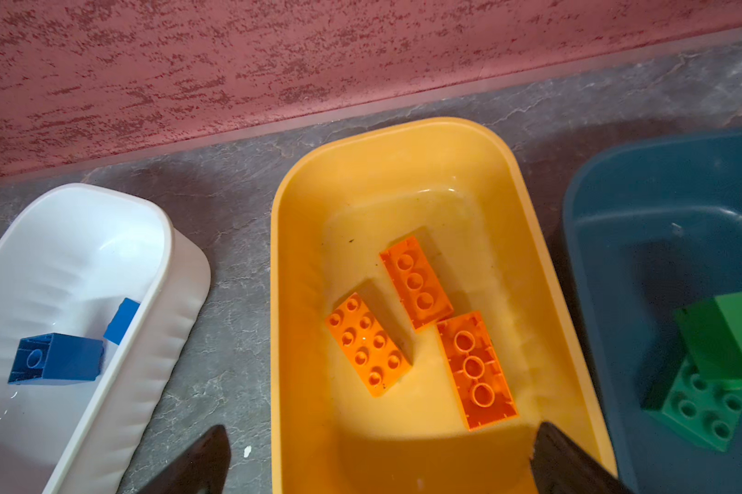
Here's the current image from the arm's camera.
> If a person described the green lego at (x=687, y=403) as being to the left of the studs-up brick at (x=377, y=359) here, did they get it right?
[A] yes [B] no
B
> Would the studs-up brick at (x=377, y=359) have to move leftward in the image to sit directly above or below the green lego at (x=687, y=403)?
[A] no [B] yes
A
